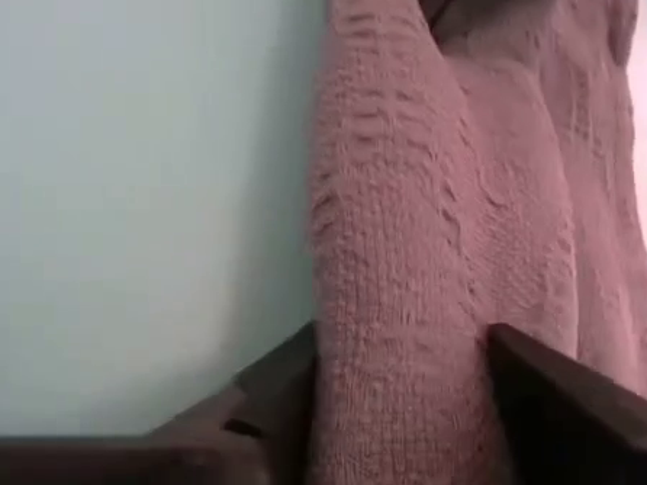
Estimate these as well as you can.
the towel seen at 476,233 lateral displacement from the jaws: Right: 1.5 cm
up-down alignment to the towel seen at 476,233, tool frame: Up: 2.5 cm
fingertip approach offset of the towel seen at 476,233: 0.7 cm
